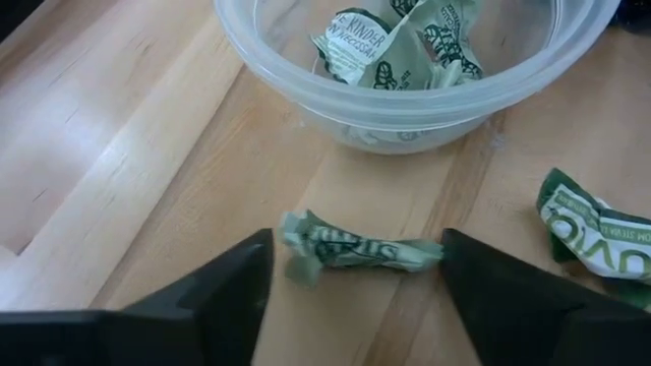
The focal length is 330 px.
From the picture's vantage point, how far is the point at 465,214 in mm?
120

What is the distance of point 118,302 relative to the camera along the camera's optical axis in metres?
0.125

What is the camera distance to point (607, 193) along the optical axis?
11.7 cm

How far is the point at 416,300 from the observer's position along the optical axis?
0.113m

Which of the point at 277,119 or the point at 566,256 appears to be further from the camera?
the point at 277,119

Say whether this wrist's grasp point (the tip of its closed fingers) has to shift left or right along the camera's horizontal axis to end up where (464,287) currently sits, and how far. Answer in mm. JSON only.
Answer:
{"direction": "right", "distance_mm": 28}

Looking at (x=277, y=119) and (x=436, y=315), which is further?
(x=277, y=119)

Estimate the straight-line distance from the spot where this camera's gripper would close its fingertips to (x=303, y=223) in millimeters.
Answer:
21

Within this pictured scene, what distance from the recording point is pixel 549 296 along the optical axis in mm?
63

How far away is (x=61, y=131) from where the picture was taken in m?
0.154

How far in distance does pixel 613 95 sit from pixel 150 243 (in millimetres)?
193

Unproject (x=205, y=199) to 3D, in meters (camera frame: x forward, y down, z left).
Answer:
(0.134, 0.006, 0.050)

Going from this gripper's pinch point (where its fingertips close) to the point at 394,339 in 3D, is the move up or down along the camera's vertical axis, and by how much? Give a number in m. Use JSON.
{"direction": "down", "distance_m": 0.032}

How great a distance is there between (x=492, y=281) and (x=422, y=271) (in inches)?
1.55

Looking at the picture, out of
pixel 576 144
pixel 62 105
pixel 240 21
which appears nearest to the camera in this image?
pixel 240 21

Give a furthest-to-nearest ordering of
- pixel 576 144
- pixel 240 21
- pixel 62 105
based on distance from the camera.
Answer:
pixel 62 105 → pixel 576 144 → pixel 240 21

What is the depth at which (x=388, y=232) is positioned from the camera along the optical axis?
0.398ft

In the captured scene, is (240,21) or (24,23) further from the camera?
(24,23)

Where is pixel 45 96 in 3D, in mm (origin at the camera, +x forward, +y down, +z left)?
(162, -45, 141)

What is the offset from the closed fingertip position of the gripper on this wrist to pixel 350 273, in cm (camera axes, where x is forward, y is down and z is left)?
(0.9, 1.3, 0.2)

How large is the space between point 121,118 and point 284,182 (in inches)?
3.42

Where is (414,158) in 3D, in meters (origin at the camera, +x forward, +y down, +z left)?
(0.129, -0.011, -0.034)

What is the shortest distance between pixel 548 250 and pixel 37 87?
0.240 m

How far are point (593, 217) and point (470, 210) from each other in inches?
1.44

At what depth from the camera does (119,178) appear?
142 millimetres

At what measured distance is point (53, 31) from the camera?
0.577 feet

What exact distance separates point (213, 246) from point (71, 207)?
0.069m
